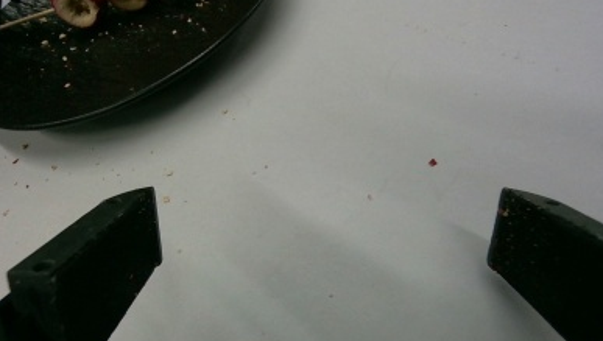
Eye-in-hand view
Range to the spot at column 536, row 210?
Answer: 7.1 cm
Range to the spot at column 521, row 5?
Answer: 15.8 cm
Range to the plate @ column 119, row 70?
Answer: 18.2 cm
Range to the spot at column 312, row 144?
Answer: 14.1 cm
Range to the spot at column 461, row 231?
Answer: 10.9 cm
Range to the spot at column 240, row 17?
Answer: 16.2 cm
